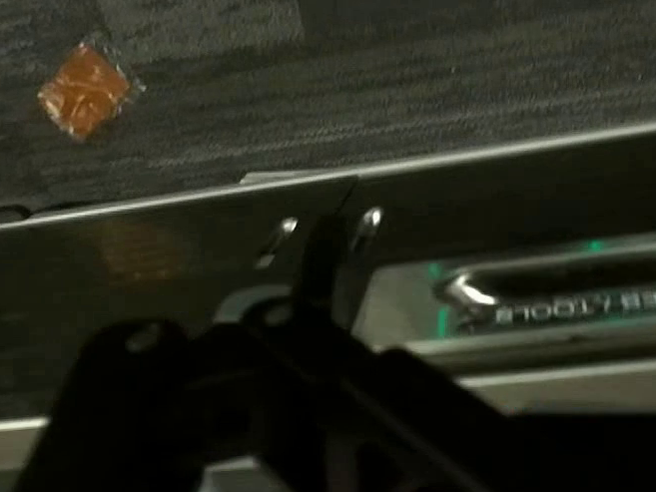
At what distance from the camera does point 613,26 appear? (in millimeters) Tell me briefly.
The z-distance from the camera to point 613,26 is 961 mm.
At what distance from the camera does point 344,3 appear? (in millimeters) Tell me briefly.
The z-distance from the camera to point 344,3 is 1036 mm.
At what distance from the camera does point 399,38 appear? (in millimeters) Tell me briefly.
The z-distance from the camera to point 399,38 is 1038 mm.
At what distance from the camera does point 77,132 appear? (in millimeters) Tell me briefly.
The z-distance from the camera to point 77,132 is 1209 mm.
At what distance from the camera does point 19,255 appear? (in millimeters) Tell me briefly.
The z-distance from the camera to point 19,255 is 949 mm.
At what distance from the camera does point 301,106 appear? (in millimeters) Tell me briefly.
The z-distance from the camera to point 301,106 is 1116 mm.
